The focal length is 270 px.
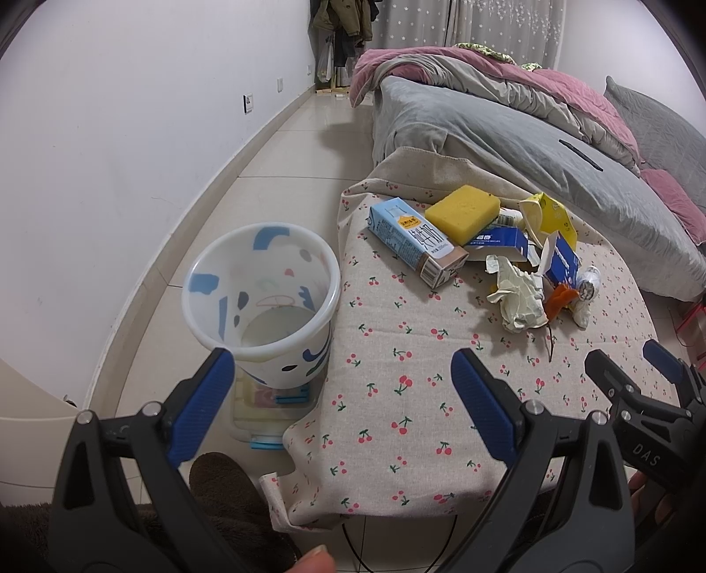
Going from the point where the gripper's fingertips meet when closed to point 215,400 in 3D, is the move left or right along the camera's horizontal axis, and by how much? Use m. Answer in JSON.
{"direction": "left", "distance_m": 0.045}

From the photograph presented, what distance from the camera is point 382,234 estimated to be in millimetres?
308

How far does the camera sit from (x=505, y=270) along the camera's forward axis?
0.248 meters

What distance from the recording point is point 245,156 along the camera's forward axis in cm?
106.4

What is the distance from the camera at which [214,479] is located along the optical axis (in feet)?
1.023

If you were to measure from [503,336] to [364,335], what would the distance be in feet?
0.492

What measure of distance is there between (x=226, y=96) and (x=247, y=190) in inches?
15.68

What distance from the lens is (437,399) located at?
0.204 metres

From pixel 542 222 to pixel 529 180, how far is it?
0.303 ft

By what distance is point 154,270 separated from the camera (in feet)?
1.947

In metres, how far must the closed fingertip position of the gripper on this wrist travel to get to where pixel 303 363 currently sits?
0.211

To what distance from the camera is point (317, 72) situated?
2.063 meters

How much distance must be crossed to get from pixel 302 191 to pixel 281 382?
29.93 inches

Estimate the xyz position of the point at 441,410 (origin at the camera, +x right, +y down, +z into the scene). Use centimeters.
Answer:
(8.4, 11.1, 19.8)

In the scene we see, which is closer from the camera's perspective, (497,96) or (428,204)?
(428,204)

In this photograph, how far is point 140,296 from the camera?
1.771 feet

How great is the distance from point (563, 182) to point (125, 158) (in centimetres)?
89.5

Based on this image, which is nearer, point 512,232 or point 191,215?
point 512,232

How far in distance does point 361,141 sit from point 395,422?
1.375 meters

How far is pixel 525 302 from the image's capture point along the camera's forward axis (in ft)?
0.738

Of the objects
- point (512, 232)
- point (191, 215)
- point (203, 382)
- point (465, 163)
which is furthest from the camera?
point (191, 215)

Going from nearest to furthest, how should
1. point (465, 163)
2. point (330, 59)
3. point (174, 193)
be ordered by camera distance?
point (465, 163), point (174, 193), point (330, 59)

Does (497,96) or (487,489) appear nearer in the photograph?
(487,489)

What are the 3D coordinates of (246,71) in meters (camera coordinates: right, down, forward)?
(-0.414, -0.893, 0.866)

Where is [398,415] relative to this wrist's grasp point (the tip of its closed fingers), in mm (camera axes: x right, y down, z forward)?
(45, 76, 64)

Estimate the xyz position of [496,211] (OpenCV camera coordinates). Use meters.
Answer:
(0.188, -0.081, 0.286)

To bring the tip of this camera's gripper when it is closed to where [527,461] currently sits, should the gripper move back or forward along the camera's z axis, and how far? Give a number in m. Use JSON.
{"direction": "back", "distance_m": 0.087}
